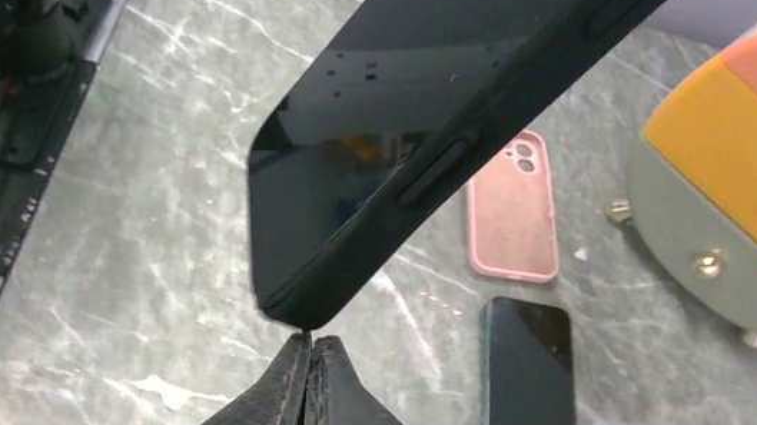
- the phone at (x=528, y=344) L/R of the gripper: right
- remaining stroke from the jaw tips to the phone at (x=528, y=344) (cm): 18.5
